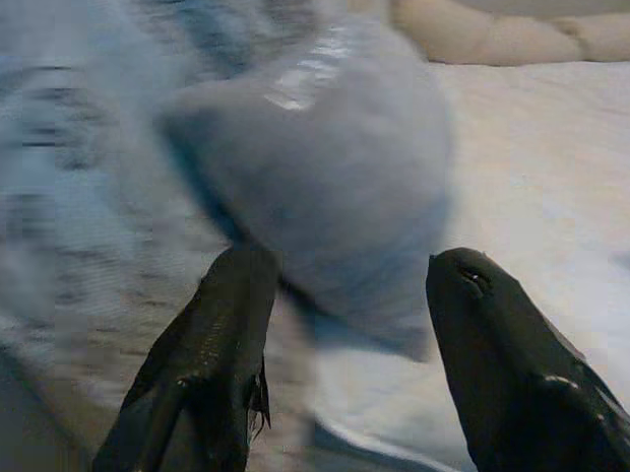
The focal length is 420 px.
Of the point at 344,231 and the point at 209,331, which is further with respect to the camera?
the point at 344,231

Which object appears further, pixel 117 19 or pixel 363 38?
pixel 363 38

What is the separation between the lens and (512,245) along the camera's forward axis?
430mm

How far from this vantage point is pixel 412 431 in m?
0.316

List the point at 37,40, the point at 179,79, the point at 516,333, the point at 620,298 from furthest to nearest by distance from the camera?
the point at 620,298 → the point at 179,79 → the point at 37,40 → the point at 516,333

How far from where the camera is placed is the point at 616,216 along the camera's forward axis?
0.466 metres

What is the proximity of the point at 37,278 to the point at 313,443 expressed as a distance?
263mm

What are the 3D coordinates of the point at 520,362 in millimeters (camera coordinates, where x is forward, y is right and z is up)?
(62, 31, -19)

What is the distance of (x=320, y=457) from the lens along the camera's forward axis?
347mm

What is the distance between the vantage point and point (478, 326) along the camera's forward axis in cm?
7.3

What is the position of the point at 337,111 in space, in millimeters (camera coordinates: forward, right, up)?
(287, 16, 87)

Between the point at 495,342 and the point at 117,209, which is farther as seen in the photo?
the point at 117,209

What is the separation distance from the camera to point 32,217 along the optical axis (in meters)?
0.150

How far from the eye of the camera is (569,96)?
84.3 centimetres

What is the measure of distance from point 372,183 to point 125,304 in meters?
0.178

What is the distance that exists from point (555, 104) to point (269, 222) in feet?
2.579

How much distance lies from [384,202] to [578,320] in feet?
0.686

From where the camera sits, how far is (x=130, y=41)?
23.1cm

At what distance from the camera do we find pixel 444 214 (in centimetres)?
32.9

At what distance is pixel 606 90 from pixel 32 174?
3.433 feet

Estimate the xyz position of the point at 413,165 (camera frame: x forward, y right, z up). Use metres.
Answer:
(0.315, 0.075, 0.054)

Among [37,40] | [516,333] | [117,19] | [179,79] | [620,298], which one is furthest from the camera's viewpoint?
[620,298]
